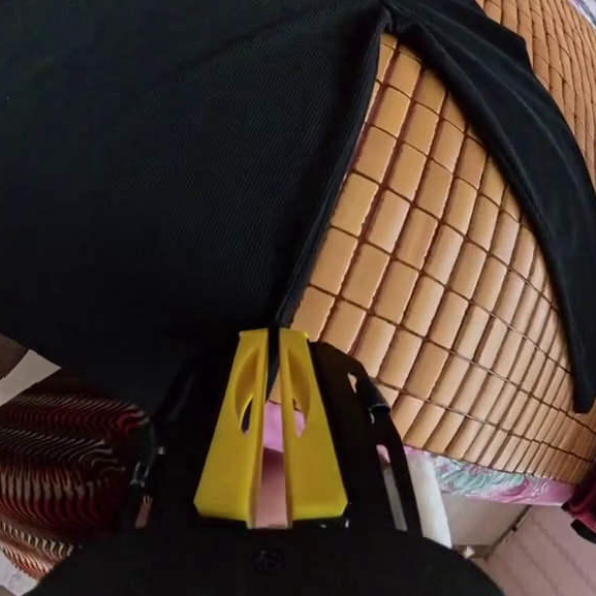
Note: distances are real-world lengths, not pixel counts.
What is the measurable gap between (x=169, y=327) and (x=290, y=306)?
87 mm

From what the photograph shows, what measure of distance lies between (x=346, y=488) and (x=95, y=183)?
0.753 feet

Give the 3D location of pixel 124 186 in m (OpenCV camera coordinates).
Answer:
(-0.118, -0.081, 0.172)

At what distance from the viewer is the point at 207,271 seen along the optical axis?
18.6 centimetres

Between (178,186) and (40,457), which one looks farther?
(40,457)

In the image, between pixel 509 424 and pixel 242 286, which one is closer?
pixel 242 286

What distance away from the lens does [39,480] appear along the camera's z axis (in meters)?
0.201

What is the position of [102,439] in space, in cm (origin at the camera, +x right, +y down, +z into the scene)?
(-25.7, 18.3, 29.7)

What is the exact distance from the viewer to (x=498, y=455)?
24.4cm

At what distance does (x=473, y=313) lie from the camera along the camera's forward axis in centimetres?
21.9

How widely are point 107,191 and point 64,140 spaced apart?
0.206 ft

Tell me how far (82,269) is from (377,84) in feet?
0.886

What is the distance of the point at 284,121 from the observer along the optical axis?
0.180 m

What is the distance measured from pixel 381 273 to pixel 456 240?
0.235ft

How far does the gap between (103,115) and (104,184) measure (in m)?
0.055

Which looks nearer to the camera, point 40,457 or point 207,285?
point 207,285

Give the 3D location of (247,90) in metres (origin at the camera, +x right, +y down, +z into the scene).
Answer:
(-0.032, -0.146, 0.173)

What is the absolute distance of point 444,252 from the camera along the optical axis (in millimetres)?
212

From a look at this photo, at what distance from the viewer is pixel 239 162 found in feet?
0.587

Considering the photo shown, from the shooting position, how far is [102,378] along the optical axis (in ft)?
0.635

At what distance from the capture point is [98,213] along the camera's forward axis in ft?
0.566
